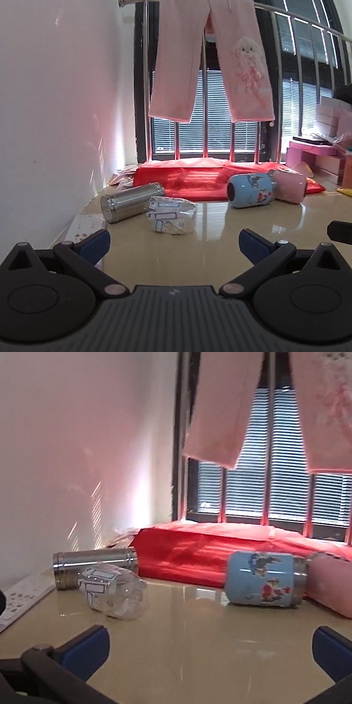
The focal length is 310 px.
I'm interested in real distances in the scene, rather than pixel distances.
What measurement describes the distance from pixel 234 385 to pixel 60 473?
1.587 feet

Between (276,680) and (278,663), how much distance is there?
0.03m

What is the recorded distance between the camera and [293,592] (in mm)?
403

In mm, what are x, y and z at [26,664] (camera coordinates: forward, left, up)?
(76, 44, -37)

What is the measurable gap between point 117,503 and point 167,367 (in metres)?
0.50

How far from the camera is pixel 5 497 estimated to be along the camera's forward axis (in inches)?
19.13

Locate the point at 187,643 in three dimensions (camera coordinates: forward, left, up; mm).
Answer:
(345, -11, -134)

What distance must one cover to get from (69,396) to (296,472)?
2.051ft

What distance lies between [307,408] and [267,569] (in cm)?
51.2

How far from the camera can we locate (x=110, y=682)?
27.3 centimetres

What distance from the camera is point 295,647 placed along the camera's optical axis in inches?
12.83

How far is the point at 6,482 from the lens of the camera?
48.7 cm

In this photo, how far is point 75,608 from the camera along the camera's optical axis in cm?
43.2

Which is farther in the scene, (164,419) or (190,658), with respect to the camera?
(164,419)

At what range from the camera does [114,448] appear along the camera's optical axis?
0.80m

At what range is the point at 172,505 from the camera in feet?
3.45

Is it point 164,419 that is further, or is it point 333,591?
point 164,419

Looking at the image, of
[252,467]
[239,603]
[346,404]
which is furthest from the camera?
[252,467]

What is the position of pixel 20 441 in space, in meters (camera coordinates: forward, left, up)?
(0.504, 0.285, 0.161)

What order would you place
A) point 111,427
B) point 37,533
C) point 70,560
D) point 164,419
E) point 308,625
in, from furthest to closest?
point 164,419
point 111,427
point 37,533
point 70,560
point 308,625

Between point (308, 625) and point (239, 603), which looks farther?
point (239, 603)

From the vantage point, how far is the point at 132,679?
0.914ft

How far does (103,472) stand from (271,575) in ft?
1.72
